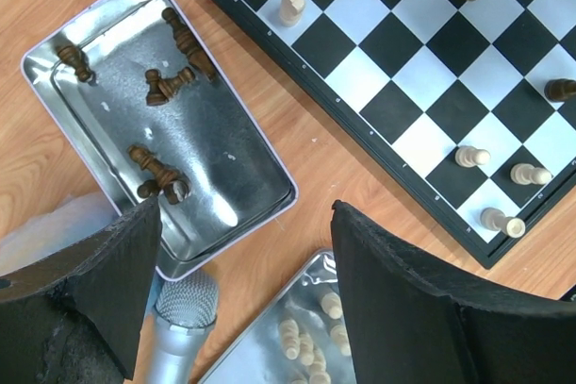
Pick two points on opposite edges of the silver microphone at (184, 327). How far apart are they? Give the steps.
True size ≈ 4.0 cm
Edge pixels: (155, 324), (210, 330)
Size in pixels = √((210 − 155)² + (330 − 324)²) = 55 px
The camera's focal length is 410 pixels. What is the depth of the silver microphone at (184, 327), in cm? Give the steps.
Distance from the camera = focal length × true size ÷ size in pixels = 410 × 4.0 ÷ 55 = 29.8 cm
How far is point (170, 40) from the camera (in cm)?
32.1
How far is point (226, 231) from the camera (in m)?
0.331
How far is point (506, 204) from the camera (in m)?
0.310
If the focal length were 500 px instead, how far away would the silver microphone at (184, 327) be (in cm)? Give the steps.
Distance from the camera = focal length × true size ÷ size in pixels = 500 × 4.0 ÷ 55 = 36.4 cm
